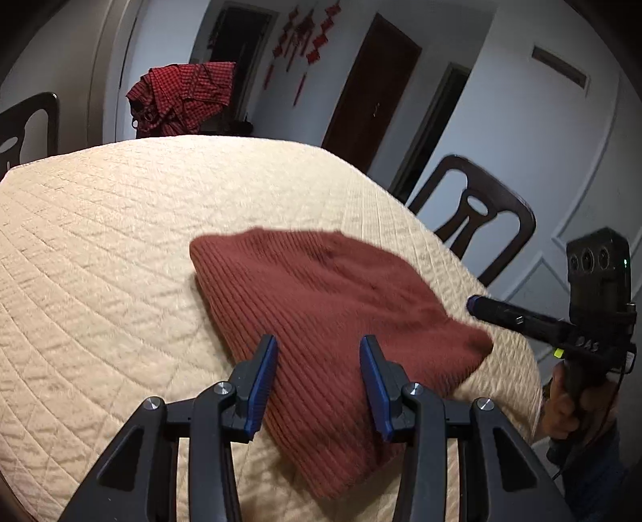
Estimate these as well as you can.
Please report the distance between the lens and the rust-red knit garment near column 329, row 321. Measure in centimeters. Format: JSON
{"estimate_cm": 15.3}
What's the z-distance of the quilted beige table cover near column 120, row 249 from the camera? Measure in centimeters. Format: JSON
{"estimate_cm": 18.5}
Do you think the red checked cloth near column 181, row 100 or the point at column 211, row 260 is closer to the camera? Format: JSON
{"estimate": "point at column 211, row 260"}
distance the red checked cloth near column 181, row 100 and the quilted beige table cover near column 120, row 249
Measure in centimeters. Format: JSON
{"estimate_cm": 93.4}
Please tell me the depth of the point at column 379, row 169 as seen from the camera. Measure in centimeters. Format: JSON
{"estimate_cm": 283.2}
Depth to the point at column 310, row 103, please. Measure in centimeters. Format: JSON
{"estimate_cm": 204.6}
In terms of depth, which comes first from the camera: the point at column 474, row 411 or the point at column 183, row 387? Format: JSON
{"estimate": "point at column 474, row 411"}
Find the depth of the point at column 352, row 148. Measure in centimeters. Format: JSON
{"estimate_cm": 263.2}
